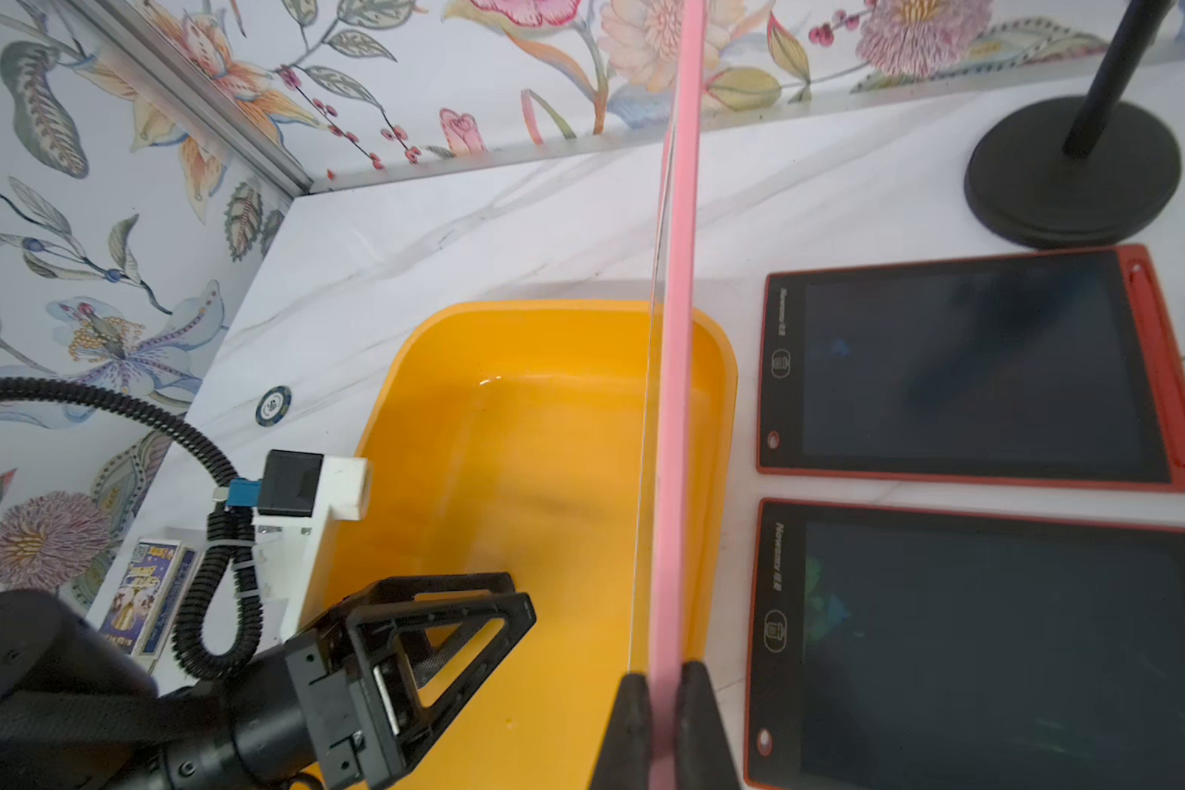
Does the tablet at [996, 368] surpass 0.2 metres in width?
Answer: no
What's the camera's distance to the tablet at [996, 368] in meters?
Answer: 0.303 metres
